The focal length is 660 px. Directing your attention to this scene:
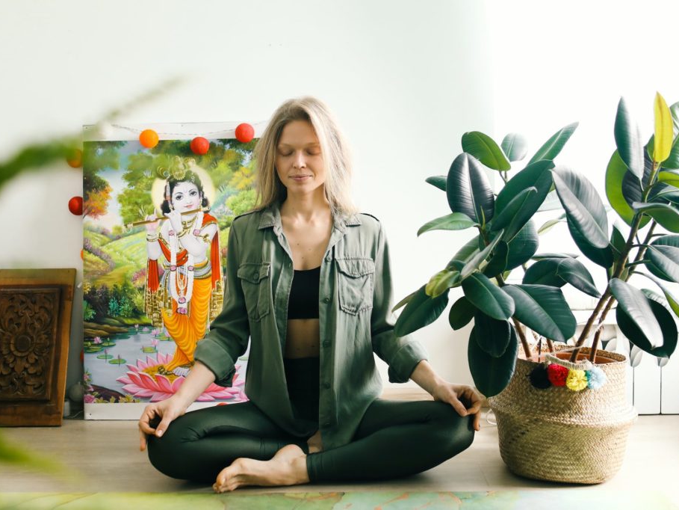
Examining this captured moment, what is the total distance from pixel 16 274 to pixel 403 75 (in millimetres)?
1738

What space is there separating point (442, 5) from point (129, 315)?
175 centimetres

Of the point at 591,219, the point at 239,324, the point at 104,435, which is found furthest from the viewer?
the point at 104,435

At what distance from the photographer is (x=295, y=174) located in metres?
1.93

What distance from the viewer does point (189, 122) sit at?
8.79 ft

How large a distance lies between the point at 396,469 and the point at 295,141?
97 cm

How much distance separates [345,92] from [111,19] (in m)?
0.98

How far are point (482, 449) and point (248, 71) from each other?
168cm

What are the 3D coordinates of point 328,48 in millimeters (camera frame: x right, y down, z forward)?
(-45, -825, 2660)

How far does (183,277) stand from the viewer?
264 centimetres

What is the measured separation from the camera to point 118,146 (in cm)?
263

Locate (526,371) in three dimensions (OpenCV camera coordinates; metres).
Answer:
(0.53, 0.33, 1.88)

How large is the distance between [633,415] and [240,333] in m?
1.15

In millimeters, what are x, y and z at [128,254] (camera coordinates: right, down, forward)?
(-847, -1, 2647)

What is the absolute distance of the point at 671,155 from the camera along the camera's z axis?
5.68 ft

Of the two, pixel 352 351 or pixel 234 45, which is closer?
pixel 352 351

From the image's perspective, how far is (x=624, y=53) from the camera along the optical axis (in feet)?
8.42

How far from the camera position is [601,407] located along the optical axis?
71.6 inches

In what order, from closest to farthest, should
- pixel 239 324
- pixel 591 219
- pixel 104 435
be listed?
pixel 591 219, pixel 239 324, pixel 104 435

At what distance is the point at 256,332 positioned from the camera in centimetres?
196

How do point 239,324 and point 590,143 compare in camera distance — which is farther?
point 590,143

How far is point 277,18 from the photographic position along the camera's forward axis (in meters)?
2.65

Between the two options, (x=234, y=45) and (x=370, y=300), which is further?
(x=234, y=45)
